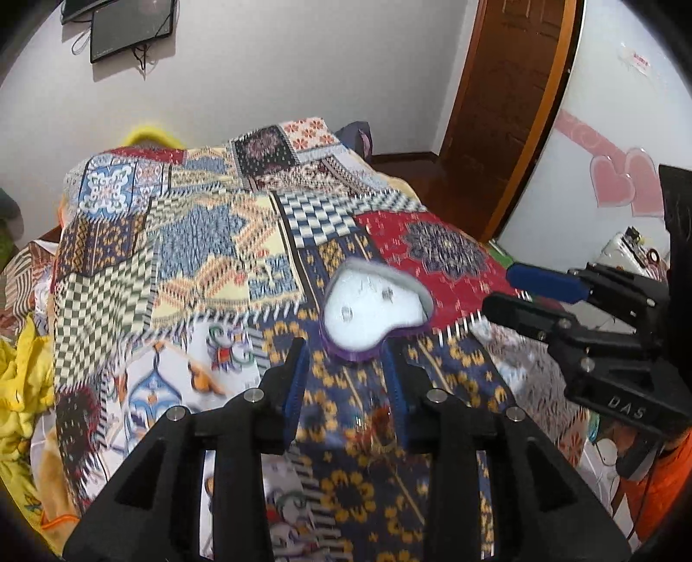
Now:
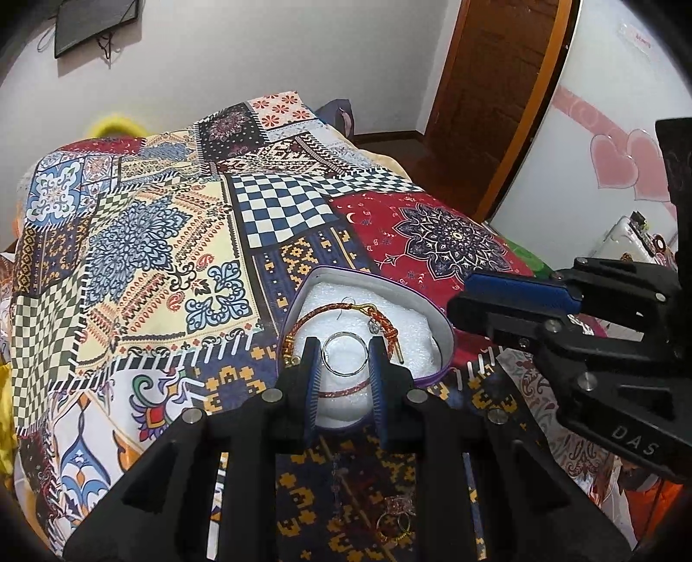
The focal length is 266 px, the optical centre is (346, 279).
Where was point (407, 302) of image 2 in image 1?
[406, 285]
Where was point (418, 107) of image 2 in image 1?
[432, 129]
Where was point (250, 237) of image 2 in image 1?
[296, 239]
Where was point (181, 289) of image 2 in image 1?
[245, 271]
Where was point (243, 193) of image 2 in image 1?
[288, 207]
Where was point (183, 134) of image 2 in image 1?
[221, 150]
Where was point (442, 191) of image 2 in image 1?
[453, 210]
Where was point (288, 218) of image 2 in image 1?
[323, 228]
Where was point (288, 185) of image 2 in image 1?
[322, 202]
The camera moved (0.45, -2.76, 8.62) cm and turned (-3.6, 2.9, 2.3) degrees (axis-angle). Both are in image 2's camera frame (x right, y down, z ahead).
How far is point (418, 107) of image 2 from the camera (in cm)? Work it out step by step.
In image 1: (432, 129)
Lens distortion: too large to triangulate
Depth by eye ≈ 169.5 cm
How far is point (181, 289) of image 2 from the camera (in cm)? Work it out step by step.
In image 1: (245, 271)
Lens distortion: too large to triangulate
Depth by eye ≈ 17.5 cm
